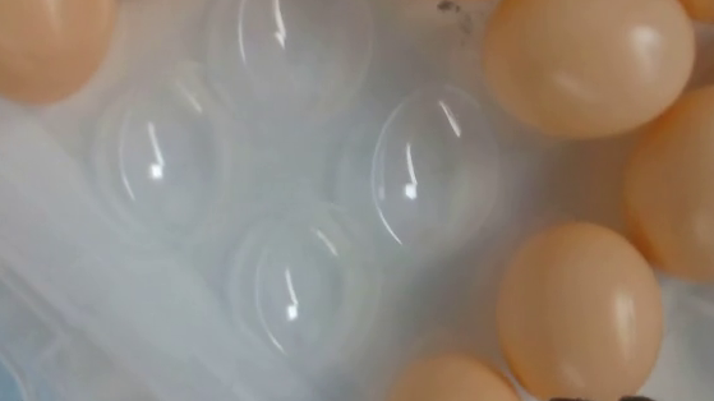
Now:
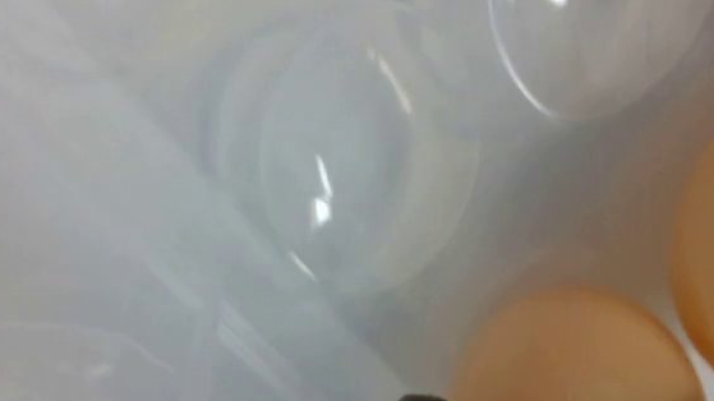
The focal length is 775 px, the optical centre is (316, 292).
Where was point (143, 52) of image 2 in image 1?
[187, 234]
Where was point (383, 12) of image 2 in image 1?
[318, 205]
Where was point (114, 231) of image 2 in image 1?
[169, 336]
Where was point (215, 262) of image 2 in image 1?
[229, 352]
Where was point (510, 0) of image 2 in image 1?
[386, 196]
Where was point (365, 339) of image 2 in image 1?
[324, 396]
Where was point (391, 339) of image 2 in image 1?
[340, 395]
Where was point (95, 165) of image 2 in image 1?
[158, 298]
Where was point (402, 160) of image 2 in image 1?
[336, 284]
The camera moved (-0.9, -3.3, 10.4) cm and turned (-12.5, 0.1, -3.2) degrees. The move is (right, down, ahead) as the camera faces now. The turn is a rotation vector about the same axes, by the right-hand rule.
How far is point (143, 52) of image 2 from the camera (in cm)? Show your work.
Match in image 1: (187, 234)
Lens distortion: small
Without the rotation = (187, 234) rotated by (12.5, -0.1, 3.2) degrees = (189, 51)
Disparity in x = 189 − 143 = 46 px
Pixels from centre = 189 − 316 = -127 px
Depth = (focal length × move right − pixels from centre × move ahead) ÷ disparity = (775 × (-0.9) − (-127) × 10.4) ÷ 46 = (-697.5 − (-1320.8)) ÷ 46 = 623.3 ÷ 46 = 13.5 cm
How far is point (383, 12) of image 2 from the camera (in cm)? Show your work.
Match in image 1: (318, 205)
Lens distortion: small
Without the rotation = (318, 205) rotated by (12.5, -0.1, 3.2) degrees = (327, 27)
Disparity in x = 327 − 383 = -56 px
Pixels from centre = 327 − 316 = 11 px
Depth = (focal length × move right − pixels from centre × move ahead) ÷ disparity = (775 × (-0.9) − 11 × 10.4) ÷ (-56) = (-697.5 − 114.4) ÷ (-56) = -811.9 ÷ (-56) = 14.5 cm
